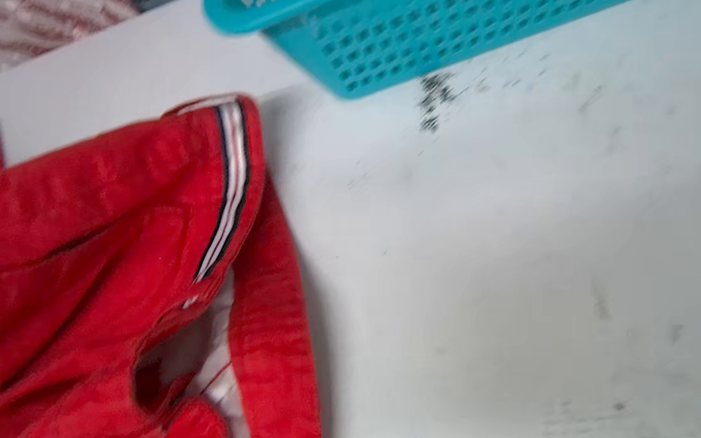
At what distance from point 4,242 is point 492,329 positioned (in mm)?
280

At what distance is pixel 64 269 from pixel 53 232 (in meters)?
0.025

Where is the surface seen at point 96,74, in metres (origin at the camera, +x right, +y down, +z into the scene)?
(-0.257, -0.139, 0.462)

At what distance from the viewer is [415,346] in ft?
0.734

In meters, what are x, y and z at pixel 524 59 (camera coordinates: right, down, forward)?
(0.117, -0.100, 0.274)

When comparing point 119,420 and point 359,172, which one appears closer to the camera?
point 119,420

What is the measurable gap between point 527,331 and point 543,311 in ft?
0.041

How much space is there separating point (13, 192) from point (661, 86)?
37.3 centimetres

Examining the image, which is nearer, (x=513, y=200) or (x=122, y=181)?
(x=513, y=200)

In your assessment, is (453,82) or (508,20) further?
(453,82)

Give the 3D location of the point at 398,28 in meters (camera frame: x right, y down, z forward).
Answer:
(0.030, -0.106, 0.252)

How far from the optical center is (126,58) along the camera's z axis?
455mm

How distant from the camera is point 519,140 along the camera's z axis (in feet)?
0.822

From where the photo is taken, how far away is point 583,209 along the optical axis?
0.219 meters

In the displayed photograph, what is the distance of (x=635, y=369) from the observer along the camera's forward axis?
0.181 meters

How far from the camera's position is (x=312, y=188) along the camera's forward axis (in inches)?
11.63

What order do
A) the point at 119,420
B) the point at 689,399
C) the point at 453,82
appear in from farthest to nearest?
the point at 453,82 > the point at 119,420 > the point at 689,399

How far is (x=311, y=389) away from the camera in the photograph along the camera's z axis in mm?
222

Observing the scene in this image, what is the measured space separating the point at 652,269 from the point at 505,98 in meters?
0.129

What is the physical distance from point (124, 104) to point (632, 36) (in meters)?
0.422

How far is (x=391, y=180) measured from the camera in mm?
274

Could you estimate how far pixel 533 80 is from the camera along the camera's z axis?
0.867ft

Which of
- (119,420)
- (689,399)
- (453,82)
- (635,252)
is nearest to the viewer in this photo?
(689,399)
